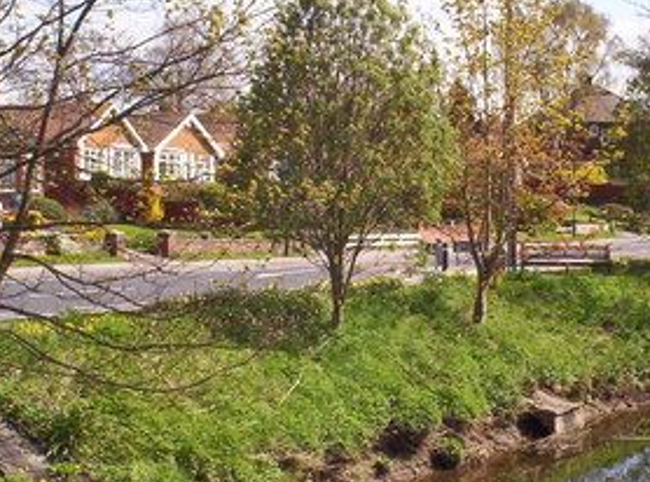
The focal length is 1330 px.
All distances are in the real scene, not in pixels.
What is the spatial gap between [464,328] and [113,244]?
472 inches

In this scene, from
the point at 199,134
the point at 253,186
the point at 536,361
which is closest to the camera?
the point at 253,186

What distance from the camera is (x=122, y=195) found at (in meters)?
13.4

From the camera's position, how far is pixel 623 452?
829 inches

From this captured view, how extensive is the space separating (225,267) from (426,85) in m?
8.00

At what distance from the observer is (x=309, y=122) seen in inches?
841

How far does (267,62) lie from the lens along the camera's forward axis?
20333 millimetres

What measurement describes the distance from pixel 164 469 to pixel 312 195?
273 inches

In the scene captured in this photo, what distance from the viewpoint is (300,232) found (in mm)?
21855

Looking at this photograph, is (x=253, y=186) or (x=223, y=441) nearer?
(x=223, y=441)

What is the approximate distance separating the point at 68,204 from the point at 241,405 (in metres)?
3.97

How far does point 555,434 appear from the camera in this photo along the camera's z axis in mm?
21935

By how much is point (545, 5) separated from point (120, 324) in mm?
11344

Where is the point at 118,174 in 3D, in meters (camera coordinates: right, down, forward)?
(-2.20, -0.71, 14.25)

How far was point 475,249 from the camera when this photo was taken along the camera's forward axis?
25.2 m

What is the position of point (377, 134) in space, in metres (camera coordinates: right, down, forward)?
(0.87, -1.74, 21.86)

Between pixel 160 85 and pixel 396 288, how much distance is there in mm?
12347

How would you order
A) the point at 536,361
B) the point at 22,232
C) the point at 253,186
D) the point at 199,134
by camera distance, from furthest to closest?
the point at 199,134 > the point at 536,361 > the point at 253,186 > the point at 22,232

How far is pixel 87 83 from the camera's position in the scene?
13.4 metres

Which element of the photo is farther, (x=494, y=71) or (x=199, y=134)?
(x=199, y=134)

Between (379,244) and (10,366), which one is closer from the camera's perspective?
(10,366)

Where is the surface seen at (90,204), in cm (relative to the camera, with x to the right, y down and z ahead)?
(-242, -37, 1377)

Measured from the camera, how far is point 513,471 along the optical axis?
64.6 feet
